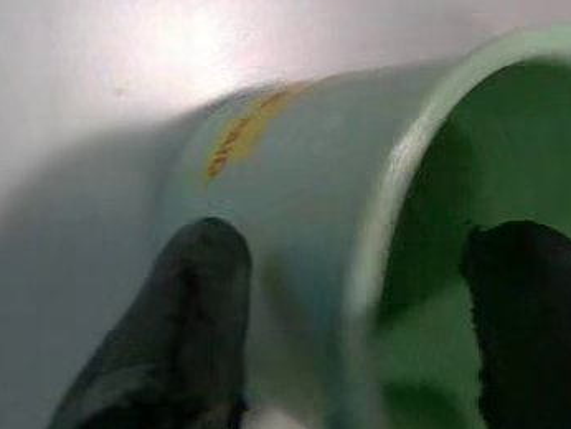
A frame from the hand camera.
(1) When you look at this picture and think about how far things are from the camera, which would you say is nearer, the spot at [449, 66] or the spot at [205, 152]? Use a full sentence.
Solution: Comparing the spot at [449, 66] and the spot at [205, 152], the smaller distance from the camera belongs to the spot at [449, 66].
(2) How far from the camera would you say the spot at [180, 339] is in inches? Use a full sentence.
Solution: Measured from the camera, the spot at [180, 339] is 2.9 inches away.
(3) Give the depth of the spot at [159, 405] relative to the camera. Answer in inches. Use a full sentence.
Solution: Relative to the camera, the spot at [159, 405] sits at a depth of 2.6 inches.
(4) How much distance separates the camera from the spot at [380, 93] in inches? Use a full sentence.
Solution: Relative to the camera, the spot at [380, 93] sits at a depth of 4.2 inches.
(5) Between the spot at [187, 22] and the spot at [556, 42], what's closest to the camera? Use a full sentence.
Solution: Of the spot at [187, 22] and the spot at [556, 42], nearest the camera position is the spot at [556, 42].
